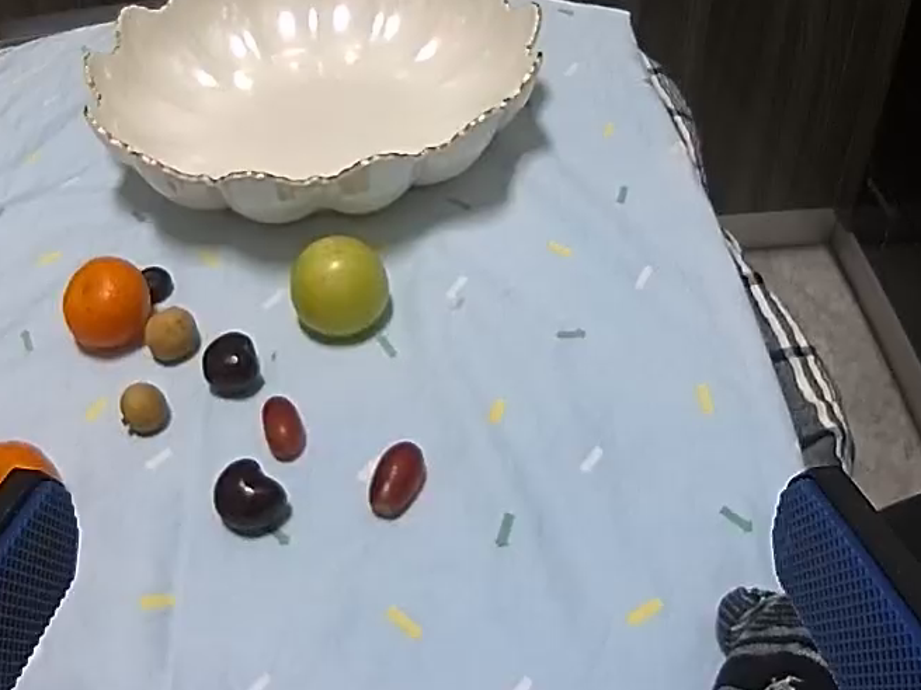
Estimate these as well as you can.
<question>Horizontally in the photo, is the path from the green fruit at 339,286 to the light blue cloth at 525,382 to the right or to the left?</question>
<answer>right</answer>
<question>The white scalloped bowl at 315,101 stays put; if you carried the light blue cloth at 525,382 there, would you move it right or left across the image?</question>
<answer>left</answer>
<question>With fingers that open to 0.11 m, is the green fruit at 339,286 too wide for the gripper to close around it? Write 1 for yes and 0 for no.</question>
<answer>0</answer>
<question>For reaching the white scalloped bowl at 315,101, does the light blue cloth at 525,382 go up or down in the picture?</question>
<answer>up</answer>
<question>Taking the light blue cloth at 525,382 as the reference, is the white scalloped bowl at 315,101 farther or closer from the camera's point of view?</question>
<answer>farther</answer>
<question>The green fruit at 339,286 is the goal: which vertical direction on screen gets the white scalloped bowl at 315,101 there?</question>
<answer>down</answer>
